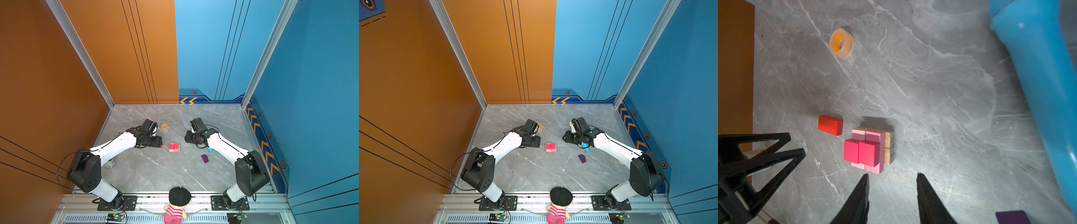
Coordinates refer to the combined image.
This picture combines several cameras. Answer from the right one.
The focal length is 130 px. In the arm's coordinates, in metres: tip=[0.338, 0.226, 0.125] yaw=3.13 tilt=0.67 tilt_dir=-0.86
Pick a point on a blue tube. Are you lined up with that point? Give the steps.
Blue tube: at (1038, 87)
Going straight down, the gripper lands at: (925, 145)
Offset right in the picture ≈ 0.111 m
Offset up in the picture ≈ 0.069 m
Picture right, in the arm's axes = (cos(yaw), sin(yaw)) = (cos(3.13), sin(3.13)) = (-1.000, 0.012)
Picture up, in the arm's axes = (-sin(yaw), cos(yaw)) = (-0.012, -1.000)
Move = offset right · picture right + offset up · picture up = 0.111 · (-1.000, 0.012) + 0.069 · (-0.012, -1.000) = (-0.112, -0.068) m
Target = tip + move = (0.338, 0.226) + (-0.112, -0.068) = (0.226, 0.158) m
Distance to move = √((-0.112)² + (-0.068)²) = 0.131 m
Lined up (within 0.02 m)? 0.131 ≥ 0.02, so no
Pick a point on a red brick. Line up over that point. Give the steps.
Red brick: at (830, 125)
Going straight down, the gripper lands at: (925, 145)
Offset right in the picture ≈ -0.193 m
Offset up in the picture ≈ 0.021 m
Picture right, in the arm's axes = (cos(yaw), sin(yaw)) = (cos(3.13), sin(3.13)) = (-1.000, 0.012)
Picture up, in the arm's axes = (-sin(yaw), cos(yaw)) = (-0.012, -1.000)
Move = offset right · picture right + offset up · picture up = -0.193 · (-1.000, 0.012) + 0.021 · (-0.012, -1.000) = (0.193, -0.023) m
Target = tip + move = (0.338, 0.226) + (0.193, -0.023) = (0.531, 0.203) m
Distance to move = √(0.193² + (-0.023)²) = 0.194 m
Lined up before moving (within 0.02 m)? 0.194 ≥ 0.02, so no
